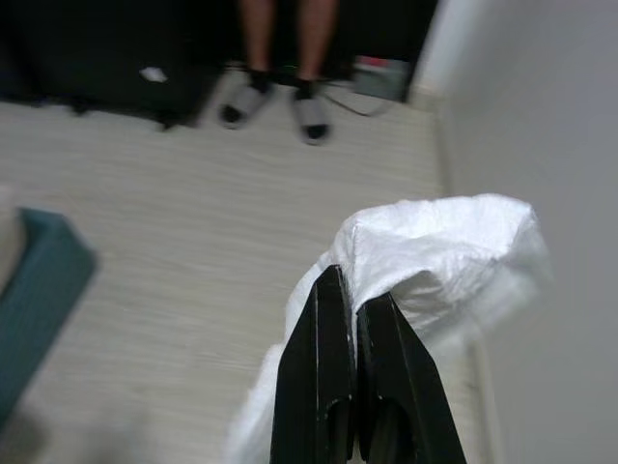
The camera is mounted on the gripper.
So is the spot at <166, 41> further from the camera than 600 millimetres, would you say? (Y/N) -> Y
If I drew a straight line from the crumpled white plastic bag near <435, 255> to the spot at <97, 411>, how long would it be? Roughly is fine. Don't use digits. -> nine hundred twenty-two millimetres
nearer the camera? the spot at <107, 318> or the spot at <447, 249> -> the spot at <447, 249>
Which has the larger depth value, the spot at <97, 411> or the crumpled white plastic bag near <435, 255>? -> the spot at <97, 411>
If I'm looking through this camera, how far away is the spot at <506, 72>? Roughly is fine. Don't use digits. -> eight hundred ninety-nine millimetres
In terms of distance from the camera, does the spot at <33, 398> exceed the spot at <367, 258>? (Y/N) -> Y
